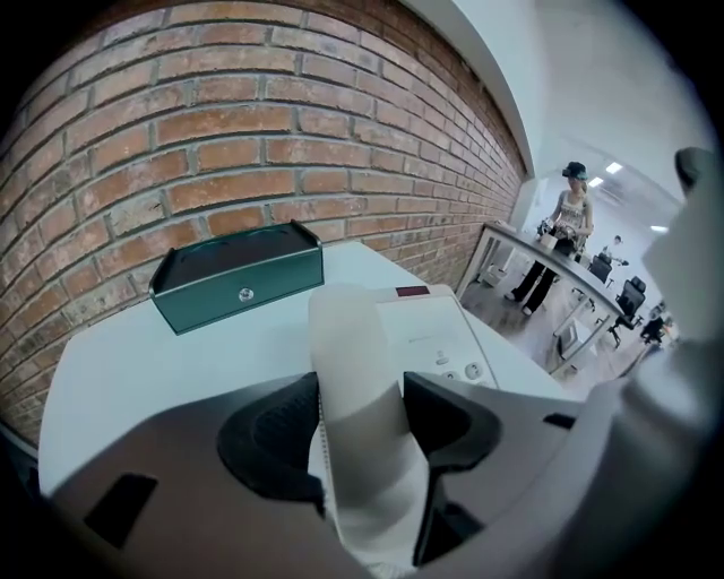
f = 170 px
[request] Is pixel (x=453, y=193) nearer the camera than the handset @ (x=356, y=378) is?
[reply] No.
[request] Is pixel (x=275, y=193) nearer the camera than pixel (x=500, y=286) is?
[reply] Yes.
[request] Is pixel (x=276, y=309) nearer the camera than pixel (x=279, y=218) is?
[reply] Yes.
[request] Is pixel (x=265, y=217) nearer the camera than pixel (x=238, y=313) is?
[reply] No.
